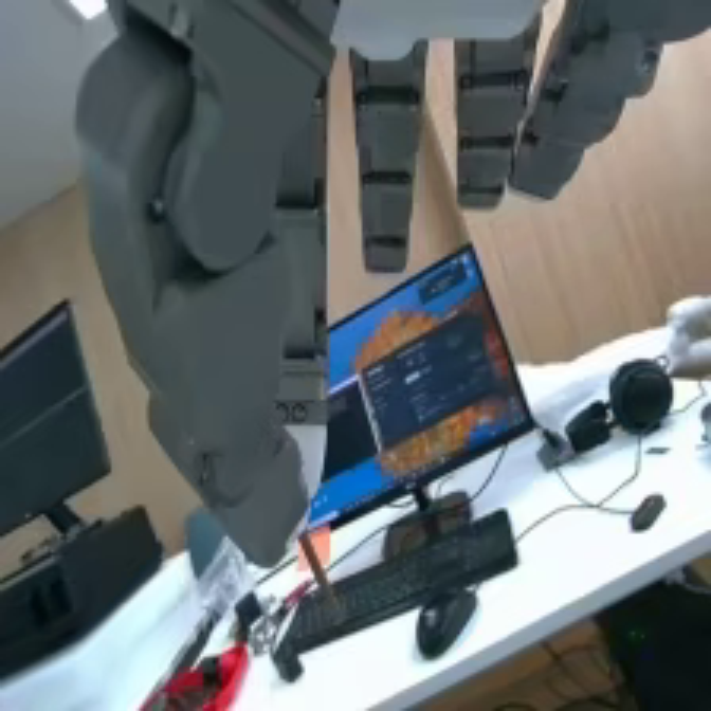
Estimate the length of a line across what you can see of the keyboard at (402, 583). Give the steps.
Actual span ~ 43.9 cm
Opposite edges: (286, 634), (513, 536)
Apparent span = sqrt((513 - 286)**2 + (634 - 536)**2) = 247 px
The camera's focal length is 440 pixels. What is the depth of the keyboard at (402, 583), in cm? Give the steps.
Depth = focal length * actual span / apparent span = 440 * 43.9 / 247 = 78.2 cm
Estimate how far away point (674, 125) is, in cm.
241.0
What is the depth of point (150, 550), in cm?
112.8
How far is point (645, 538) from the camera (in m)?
0.573
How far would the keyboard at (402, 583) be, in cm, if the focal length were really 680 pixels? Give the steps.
Depth = focal length * actual span / apparent span = 680 * 43.9 / 247 = 120.9 cm
